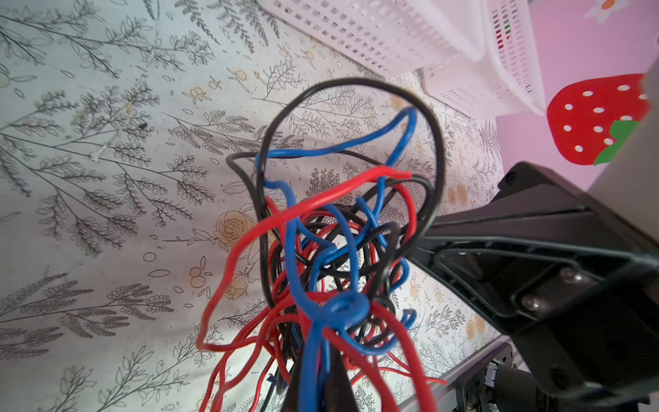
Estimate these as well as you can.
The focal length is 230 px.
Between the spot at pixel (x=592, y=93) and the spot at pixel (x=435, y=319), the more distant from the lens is the spot at pixel (x=592, y=93).
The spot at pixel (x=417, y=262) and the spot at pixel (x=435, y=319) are 255 millimetres apart.
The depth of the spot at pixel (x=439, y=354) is 308 millimetres.
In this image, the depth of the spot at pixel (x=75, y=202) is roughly 128 millimetres.
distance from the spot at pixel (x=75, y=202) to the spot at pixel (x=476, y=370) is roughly 478 millimetres
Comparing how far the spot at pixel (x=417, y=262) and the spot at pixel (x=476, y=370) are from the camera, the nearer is the spot at pixel (x=417, y=262).
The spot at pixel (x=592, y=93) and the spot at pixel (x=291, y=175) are 700 millimetres apart.
